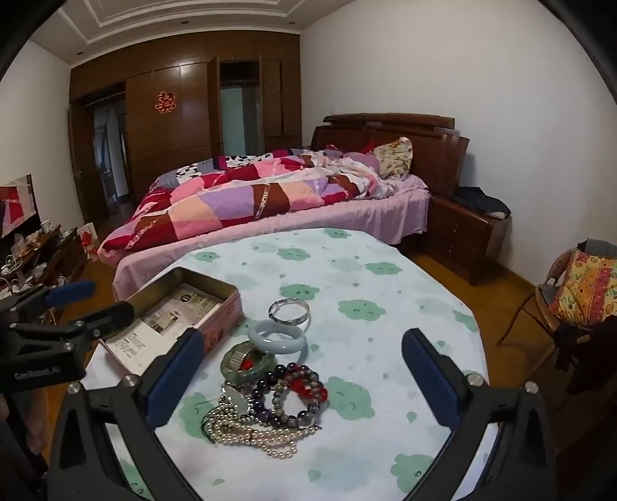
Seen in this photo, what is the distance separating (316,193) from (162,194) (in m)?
1.012

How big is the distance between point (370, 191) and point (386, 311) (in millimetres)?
1157

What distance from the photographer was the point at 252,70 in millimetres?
2641

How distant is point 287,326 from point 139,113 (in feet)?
11.530

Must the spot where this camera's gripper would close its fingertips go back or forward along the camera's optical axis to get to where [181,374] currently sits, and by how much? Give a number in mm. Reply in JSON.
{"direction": "back", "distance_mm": 48}

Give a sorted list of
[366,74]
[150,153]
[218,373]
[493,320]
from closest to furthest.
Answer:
[218,373] < [493,320] < [366,74] < [150,153]

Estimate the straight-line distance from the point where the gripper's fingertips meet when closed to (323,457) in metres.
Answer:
0.153

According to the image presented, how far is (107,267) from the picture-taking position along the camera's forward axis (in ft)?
5.403

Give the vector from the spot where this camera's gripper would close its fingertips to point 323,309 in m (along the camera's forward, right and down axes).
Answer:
(0.227, 0.033, 0.035)

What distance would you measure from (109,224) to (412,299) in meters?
3.980

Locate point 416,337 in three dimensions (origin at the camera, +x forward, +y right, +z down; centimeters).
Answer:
(9.2, 5.1, 3.3)

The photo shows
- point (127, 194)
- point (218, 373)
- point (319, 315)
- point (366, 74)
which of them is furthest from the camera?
point (127, 194)

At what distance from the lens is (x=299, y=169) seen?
148.8 centimetres

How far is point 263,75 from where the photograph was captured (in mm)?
2586

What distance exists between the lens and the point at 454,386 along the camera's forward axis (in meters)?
0.061

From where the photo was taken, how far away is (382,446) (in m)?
0.168

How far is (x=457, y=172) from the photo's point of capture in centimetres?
132.0

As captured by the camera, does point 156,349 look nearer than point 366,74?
Yes

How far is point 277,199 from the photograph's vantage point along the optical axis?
3.665ft

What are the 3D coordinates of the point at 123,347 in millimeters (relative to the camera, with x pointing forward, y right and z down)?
(257, -260, 124)

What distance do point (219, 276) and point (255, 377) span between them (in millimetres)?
244

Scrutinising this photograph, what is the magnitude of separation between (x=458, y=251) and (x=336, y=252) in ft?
4.228

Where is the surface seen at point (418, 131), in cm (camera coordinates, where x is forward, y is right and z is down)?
(151.6, 94.8, -105.6)

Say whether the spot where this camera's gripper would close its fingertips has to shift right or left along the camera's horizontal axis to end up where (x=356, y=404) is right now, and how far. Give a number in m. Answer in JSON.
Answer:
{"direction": "right", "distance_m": 0.059}

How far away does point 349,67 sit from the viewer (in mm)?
2039

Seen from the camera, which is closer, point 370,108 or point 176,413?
point 176,413

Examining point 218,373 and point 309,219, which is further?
point 309,219
